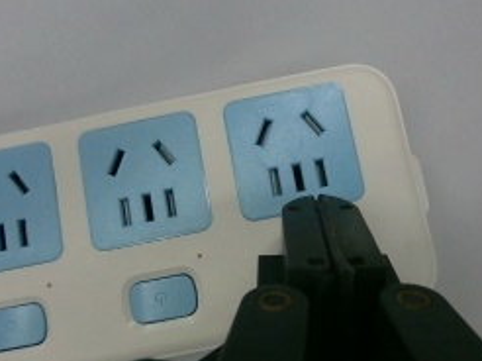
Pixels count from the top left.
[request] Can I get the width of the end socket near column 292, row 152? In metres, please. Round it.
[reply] Roughly 0.03 metres.
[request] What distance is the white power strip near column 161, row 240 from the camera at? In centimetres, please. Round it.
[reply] Roughly 11 centimetres.
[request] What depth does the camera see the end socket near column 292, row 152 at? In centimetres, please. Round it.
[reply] Looks like 12 centimetres.
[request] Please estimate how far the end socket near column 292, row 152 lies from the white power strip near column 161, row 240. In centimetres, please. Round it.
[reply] My estimate is 4 centimetres.
